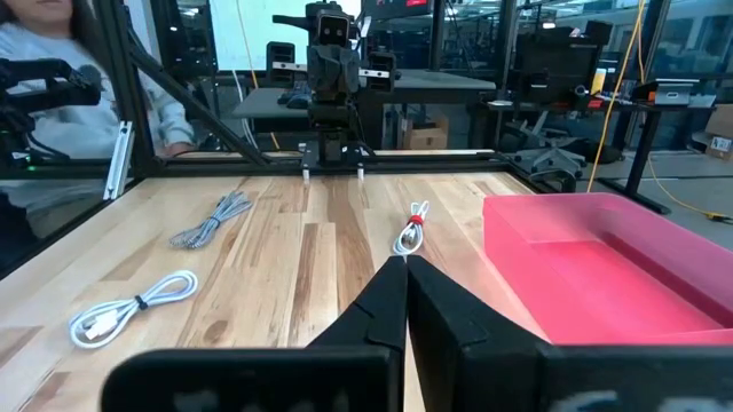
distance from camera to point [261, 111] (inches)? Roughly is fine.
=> 41 in
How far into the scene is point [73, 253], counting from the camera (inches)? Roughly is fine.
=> 18 in
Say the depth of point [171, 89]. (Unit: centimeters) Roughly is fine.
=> 66 cm
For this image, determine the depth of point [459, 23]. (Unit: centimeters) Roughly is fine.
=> 334 cm
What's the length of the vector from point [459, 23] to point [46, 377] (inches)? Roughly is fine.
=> 145 in
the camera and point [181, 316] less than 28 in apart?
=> yep
